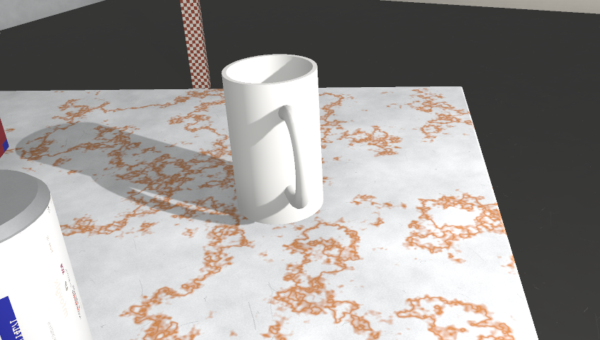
Along the viewing direction, how far away is the mug near <271, 137>? Roughly is fine. ~0.4 m
Depth of the spot at pixel <596, 91> from the viewer? Roughly is fine. ~2.3 m
Give me the depth of the spot at pixel <65, 143>. Roughly is fine. ~0.6 m
how far away is the spot at pixel <211, 67> from the mug near <271, 137>
Roughly is fine. ~2.5 m
Measure the spot at pixel <407, 30> to the spot at pixel <41, 292>, straight line. Roughly is fine. ~3.1 m
What is the depth value of the spot at pixel <211, 67>? Roughly is fine. ~2.8 m
